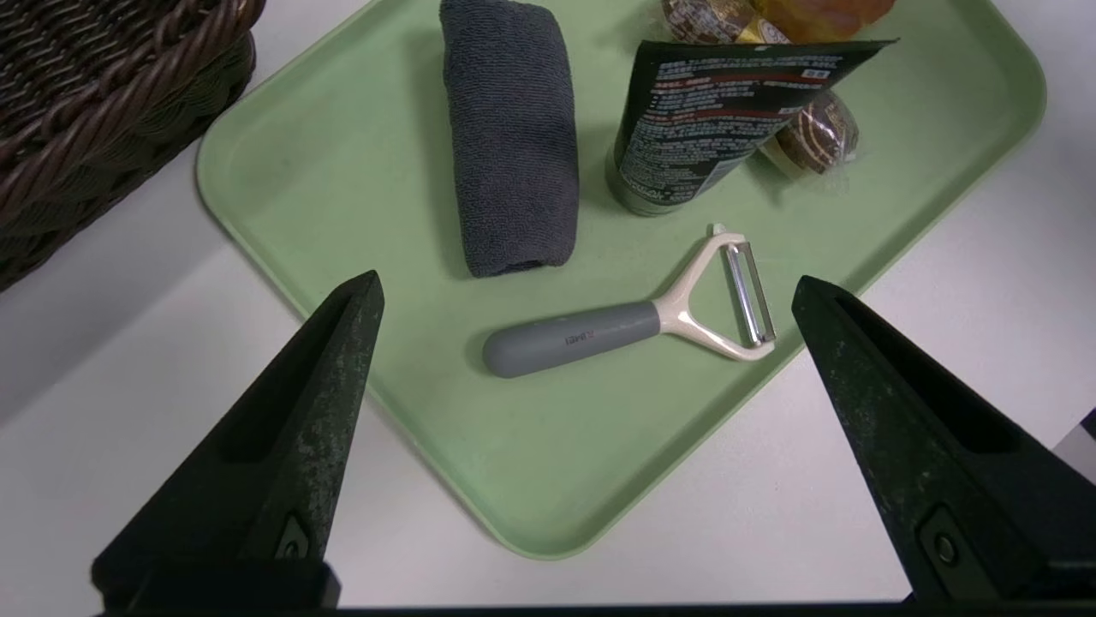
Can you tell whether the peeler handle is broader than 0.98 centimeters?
yes
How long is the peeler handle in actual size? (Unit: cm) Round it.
9 centimeters
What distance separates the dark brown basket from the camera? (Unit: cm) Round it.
17 centimeters
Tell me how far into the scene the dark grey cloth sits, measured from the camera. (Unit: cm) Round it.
24 centimeters
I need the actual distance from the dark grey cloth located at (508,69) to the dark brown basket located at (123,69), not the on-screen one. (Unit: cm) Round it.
14 centimeters
